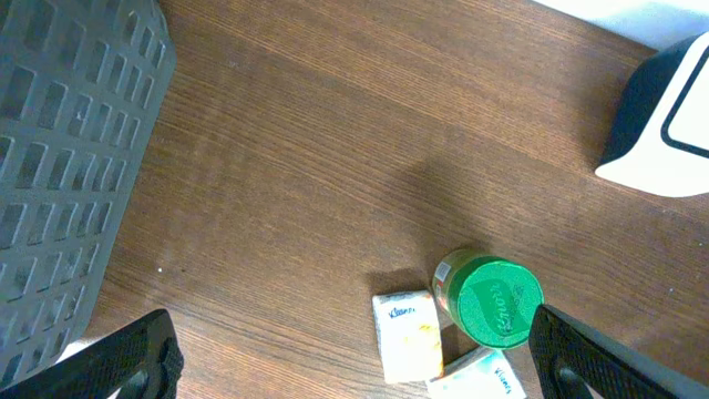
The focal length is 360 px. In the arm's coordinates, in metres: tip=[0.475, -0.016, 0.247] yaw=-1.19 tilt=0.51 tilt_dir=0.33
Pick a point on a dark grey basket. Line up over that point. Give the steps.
Dark grey basket: at (86, 50)
Spot straight below the gripper: (346, 249)
Error right in the image ≈ -0.161 m
Error up in the image ≈ 0.131 m
Image right, in the arm's axes = (cos(yaw), sin(yaw)) = (cos(-1.19), sin(-1.19)) = (0.372, -0.928)
Image up, in the arm's axes = (-sin(yaw), cos(yaw)) = (0.928, 0.372)
Move = error right × image right + error up × image up = -0.161 × (0.372, -0.928) + 0.131 × (0.928, 0.372) = (0.062, 0.198) m
Goal = tip + move = (0.475, -0.016) + (0.062, 0.198) = (0.537, 0.182) m
Distance to move = √(0.062² + 0.198²) = 0.207 m
Lined up to begin with (within 0.02 m)? 0.207 ≥ 0.02, so no
